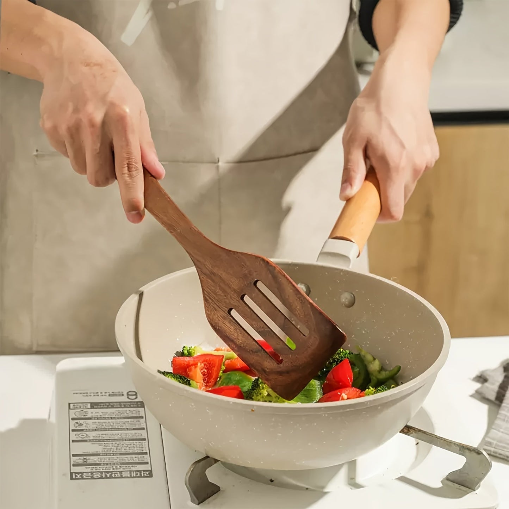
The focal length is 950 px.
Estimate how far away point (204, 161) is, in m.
1.055
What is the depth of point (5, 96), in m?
1.015
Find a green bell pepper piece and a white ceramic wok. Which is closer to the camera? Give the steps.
Green bell pepper piece: pixel (377, 369), depth: about 87.4 cm
White ceramic wok: pixel (278, 423), depth: about 69.9 cm
Compare the depths: 69.9 < 87.4
Closer: white ceramic wok
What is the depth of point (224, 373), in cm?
87.0
